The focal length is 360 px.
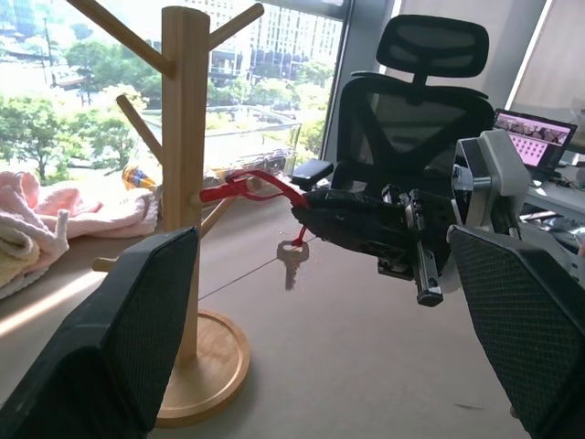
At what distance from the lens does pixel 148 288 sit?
0.231ft

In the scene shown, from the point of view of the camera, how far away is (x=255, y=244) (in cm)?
56.9

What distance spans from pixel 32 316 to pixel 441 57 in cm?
102.6

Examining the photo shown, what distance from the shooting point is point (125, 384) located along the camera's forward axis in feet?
0.204

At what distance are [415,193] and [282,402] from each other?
0.218m

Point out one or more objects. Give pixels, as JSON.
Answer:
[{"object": "keychain", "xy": [258, 187]}, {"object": "small silvery key", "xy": [291, 263]}]

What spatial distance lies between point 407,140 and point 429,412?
844 millimetres

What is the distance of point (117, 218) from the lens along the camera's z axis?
53.6 centimetres

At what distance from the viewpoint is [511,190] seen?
184 mm

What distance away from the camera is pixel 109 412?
0.062 meters

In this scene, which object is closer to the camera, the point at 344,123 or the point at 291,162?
the point at 291,162

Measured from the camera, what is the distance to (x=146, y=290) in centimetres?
6.9

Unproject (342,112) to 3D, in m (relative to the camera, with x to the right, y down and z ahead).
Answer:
(0.149, -0.314, 1.055)

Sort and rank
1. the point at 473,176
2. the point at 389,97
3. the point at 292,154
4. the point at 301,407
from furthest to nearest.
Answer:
the point at 389,97 → the point at 292,154 → the point at 301,407 → the point at 473,176

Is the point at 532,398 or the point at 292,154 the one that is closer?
the point at 532,398

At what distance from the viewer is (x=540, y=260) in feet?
0.233

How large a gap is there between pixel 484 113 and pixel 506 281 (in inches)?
41.47

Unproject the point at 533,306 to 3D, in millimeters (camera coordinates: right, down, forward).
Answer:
(45, 16, 67)
